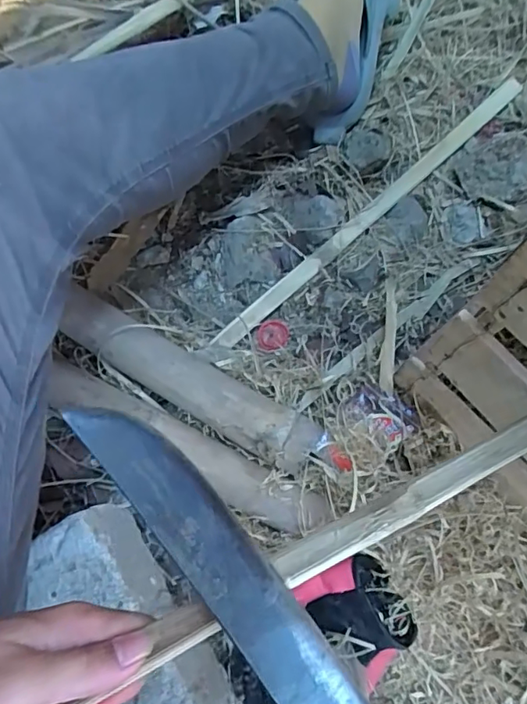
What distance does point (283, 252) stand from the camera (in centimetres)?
61.3

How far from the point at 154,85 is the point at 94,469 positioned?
0.351 metres

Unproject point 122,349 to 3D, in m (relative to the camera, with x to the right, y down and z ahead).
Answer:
(-0.135, -0.002, 0.517)

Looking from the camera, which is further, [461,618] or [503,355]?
[461,618]

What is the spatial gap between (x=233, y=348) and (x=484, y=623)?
35.2 centimetres

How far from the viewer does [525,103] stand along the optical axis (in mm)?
641

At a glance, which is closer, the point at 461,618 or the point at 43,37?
the point at 461,618

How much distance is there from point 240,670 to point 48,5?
754mm

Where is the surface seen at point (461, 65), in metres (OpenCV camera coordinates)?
(0.248, -0.358, 0.656)

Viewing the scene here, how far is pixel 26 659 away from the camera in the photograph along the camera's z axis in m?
0.223

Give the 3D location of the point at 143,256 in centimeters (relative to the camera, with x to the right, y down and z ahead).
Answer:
(-13.9, -11.1, 62.2)

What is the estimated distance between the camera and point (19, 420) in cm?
32.1

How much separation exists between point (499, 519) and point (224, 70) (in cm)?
46.9

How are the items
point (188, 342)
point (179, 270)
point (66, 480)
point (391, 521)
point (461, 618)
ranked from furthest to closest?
point (179, 270), point (188, 342), point (66, 480), point (461, 618), point (391, 521)

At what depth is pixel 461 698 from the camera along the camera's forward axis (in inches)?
17.84

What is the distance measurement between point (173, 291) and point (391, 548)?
1.190ft

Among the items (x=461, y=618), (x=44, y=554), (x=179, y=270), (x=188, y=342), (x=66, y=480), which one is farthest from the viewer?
(x=179, y=270)

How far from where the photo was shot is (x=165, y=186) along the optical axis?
44.8 cm

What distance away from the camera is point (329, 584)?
453mm

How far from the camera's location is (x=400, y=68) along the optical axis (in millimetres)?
638

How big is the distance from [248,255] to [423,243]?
0.654 ft

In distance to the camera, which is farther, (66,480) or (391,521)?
(66,480)

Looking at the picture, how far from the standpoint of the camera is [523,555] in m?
0.456
